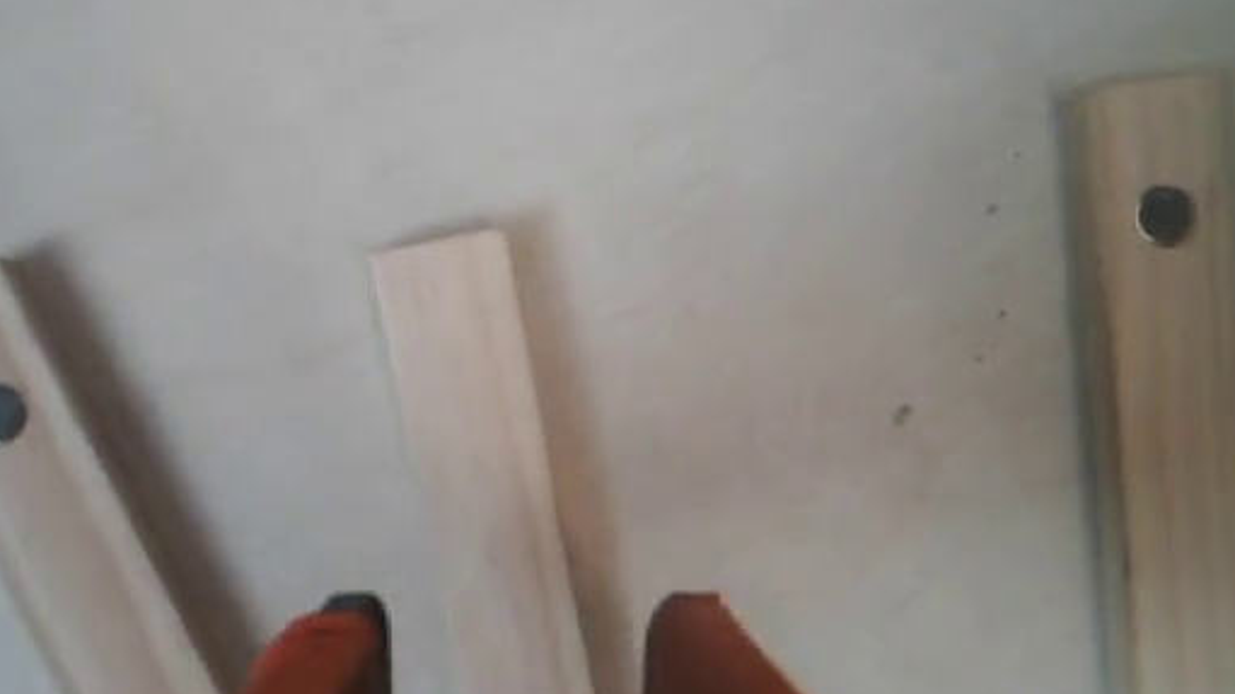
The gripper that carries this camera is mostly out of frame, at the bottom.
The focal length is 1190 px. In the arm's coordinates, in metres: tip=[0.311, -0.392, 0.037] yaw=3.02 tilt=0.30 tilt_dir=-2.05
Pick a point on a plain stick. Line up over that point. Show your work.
Plain stick: pixel (482, 465)
Where the gripper would land: (495, 583)
Gap right in the picture ~ -0.002 m
Gap up in the picture ~ 0.016 m
Picture right, in the arm's axes = (cos(yaw), sin(yaw)) = (cos(3.02), sin(3.02)) = (-0.993, 0.121)
Picture up, in the arm's axes = (-sin(yaw), cos(yaw)) = (-0.121, -0.993)
Move = gap right * picture right + gap up * picture up = -0.002 * (-0.993, 0.121) + 0.016 * (-0.121, -0.993) = (0.000, -0.016) m
Target = tip + move = (0.311, -0.392) + (0.000, -0.016) = (0.311, -0.408) m
Distance to move = sqrt(0.000**2 + (-0.016)**2) = 0.016 m
Lined up before moving (within 0.02 m)? 0.016 < 0.02, so yes
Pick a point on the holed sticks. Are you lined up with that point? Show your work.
Holed sticks: pixel (37, 492)
Where the gripper would land: (495, 583)
Gap right in the picture ~ -0.058 m
Gap up in the picture ~ 0.013 m
Picture right, in the arm's axes = (cos(yaw), sin(yaw)) = (cos(3.02), sin(3.02)) = (-0.993, 0.121)
Picture up, in the arm's axes = (-sin(yaw), cos(yaw)) = (-0.121, -0.993)
Move = gap right * picture right + gap up * picture up = -0.058 * (-0.993, 0.121) + 0.013 * (-0.121, -0.993) = (0.056, -0.020) m
Target = tip + move = (0.311, -0.392) + (0.056, -0.020) = (0.367, -0.412) m
Distance to move = sqrt(0.056**2 + (-0.020)**2) = 0.059 m
Lined up (within 0.02 m)? 0.059 >= 0.02, so no
